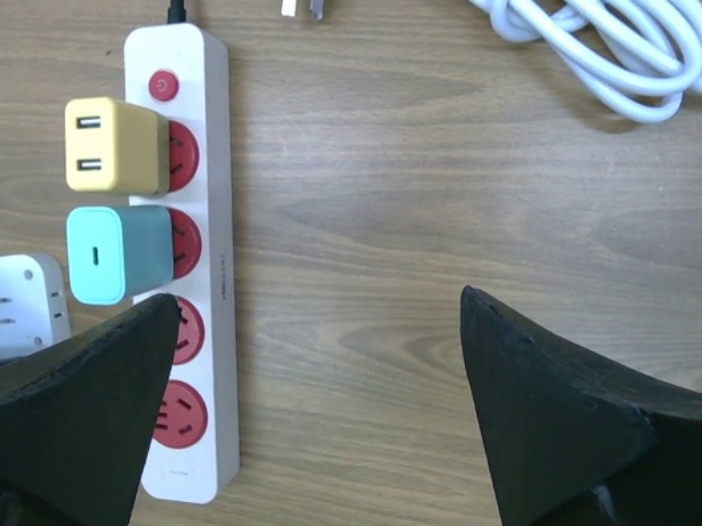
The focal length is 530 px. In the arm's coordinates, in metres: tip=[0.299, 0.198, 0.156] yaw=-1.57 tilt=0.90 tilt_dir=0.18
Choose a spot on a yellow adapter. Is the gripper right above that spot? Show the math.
Yellow adapter: pixel (117, 141)
Where the gripper would land: (382, 273)
Offset right in the image ≈ -0.100 m
Offset up in the image ≈ 0.061 m
Image right, in the arm's axes = (cos(yaw), sin(yaw)) = (cos(-1.57), sin(-1.57)) = (0.001, -1.000)
Image up, in the arm's axes = (-sin(yaw), cos(yaw)) = (1.000, 0.001)
Move = offset right · image right + offset up · image up = -0.100 · (0.001, -1.000) + 0.061 · (1.000, 0.001) = (0.061, 0.100) m
Goal = tip + move = (0.299, 0.198) + (0.061, 0.100) = (0.360, 0.298) m
Length of the move = √(0.061² + 0.100²) = 0.117 m
Lined up (within 0.02 m)? 0.117 ≥ 0.02, so no
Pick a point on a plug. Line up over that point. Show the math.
Plug: pixel (117, 245)
Where the gripper would land: (382, 273)
Offset right in the image ≈ -0.101 m
Offset up in the image ≈ 0.017 m
Image right, in the arm's axes = (cos(yaw), sin(yaw)) = (cos(-1.57), sin(-1.57)) = (0.001, -1.000)
Image up, in the arm's axes = (-sin(yaw), cos(yaw)) = (1.000, 0.001)
Move = offset right · image right + offset up · image up = -0.101 · (0.001, -1.000) + 0.017 · (1.000, 0.001) = (0.017, 0.101) m
Goal = tip + move = (0.299, 0.198) + (0.017, 0.101) = (0.316, 0.299) m
Length of the move = √(0.017² + 0.101²) = 0.102 m
Lined up before the move (within 0.02 m)? 0.102 ≥ 0.02, so no
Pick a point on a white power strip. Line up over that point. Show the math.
White power strip: pixel (177, 65)
Where the gripper would land: (382, 273)
Offset right in the image ≈ -0.096 m
Offset up in the image ≈ 0.107 m
Image right, in the arm's axes = (cos(yaw), sin(yaw)) = (cos(-1.57), sin(-1.57)) = (0.001, -1.000)
Image up, in the arm's axes = (-sin(yaw), cos(yaw)) = (1.000, 0.001)
Move = offset right · image right + offset up · image up = -0.096 · (0.001, -1.000) + 0.107 · (1.000, 0.001) = (0.107, 0.096) m
Goal = tip + move = (0.299, 0.198) + (0.107, 0.096) = (0.406, 0.294) m
Length of the move = √(0.107² + 0.096²) = 0.144 m
Lined up before the move (within 0.02 m)? 0.144 ≥ 0.02, so no
